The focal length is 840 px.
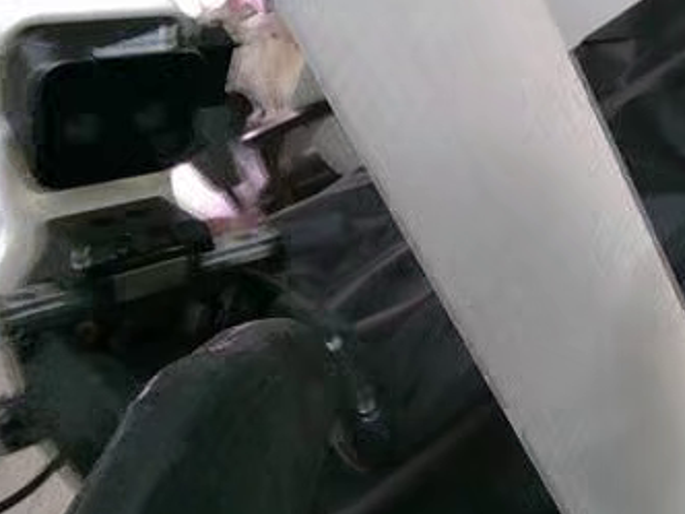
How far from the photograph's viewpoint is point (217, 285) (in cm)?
23.2

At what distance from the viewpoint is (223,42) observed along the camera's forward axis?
0.711ft

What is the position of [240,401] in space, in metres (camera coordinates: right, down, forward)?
(-0.009, 0.014, 0.082)

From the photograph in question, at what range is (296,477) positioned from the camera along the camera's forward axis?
0.289 feet

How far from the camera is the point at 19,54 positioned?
20.4cm

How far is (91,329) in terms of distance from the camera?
21.4 centimetres

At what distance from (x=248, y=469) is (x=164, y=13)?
6.39 inches

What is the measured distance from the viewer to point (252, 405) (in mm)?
83

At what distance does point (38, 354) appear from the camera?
0.209 metres

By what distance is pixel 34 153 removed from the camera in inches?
8.43

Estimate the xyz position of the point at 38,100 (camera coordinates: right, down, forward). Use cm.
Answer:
(-6.9, -3.6, 20.2)

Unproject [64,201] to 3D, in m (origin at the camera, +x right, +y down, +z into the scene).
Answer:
(-0.069, -0.014, 0.223)

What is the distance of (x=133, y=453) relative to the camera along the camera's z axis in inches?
2.86
